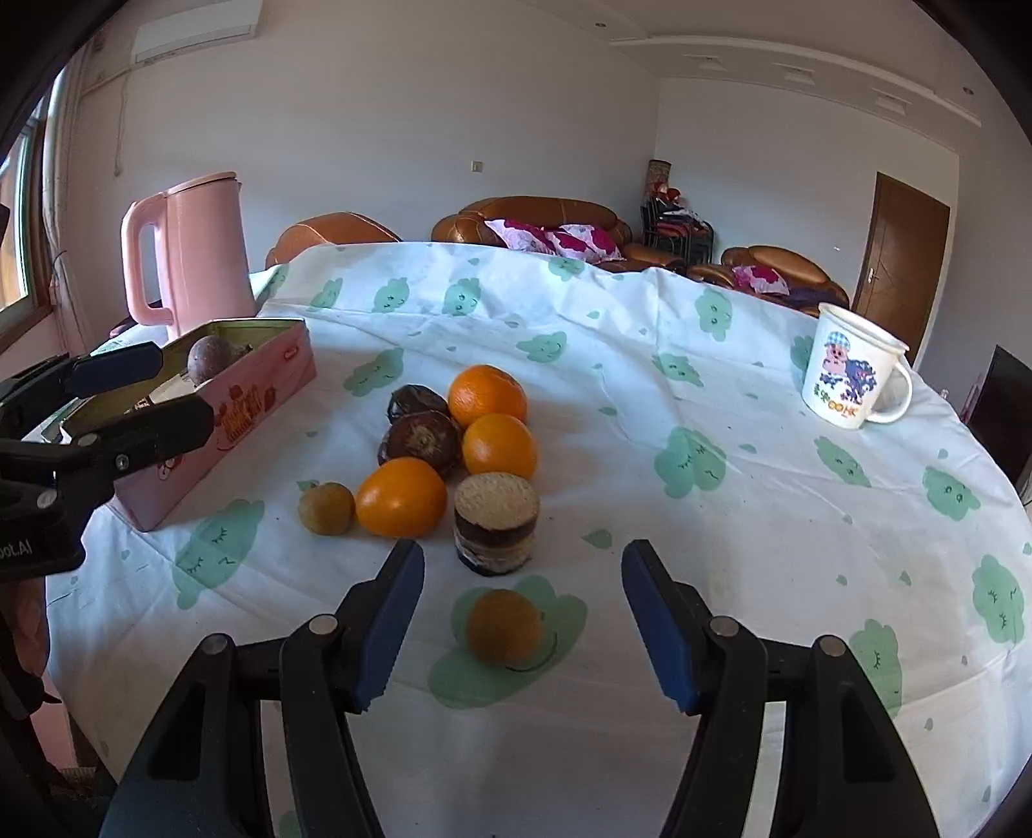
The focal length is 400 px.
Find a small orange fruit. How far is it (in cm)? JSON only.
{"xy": [496, 443], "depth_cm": 18.7}
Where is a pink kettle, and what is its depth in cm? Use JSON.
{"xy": [206, 292], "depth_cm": 34.6}
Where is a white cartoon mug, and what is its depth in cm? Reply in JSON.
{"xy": [854, 356], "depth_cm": 24.4}
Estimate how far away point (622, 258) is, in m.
2.964
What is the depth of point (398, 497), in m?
0.156
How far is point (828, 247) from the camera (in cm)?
265.4
